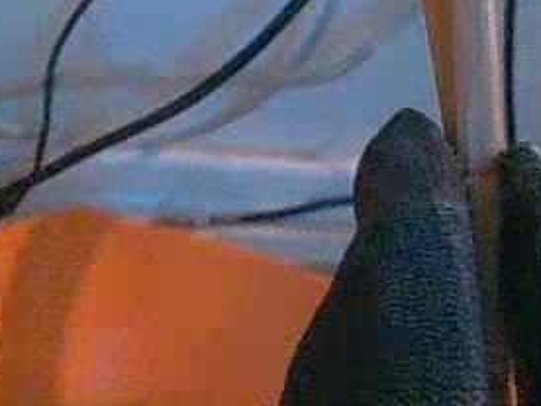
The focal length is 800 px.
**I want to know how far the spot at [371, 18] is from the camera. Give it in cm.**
47 cm

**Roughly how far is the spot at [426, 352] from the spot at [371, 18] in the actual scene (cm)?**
42 cm

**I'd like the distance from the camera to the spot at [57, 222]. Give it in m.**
0.36 m

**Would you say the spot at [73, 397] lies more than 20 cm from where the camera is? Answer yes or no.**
Yes

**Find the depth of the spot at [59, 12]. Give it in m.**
0.42 m

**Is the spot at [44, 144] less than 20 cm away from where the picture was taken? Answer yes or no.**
No

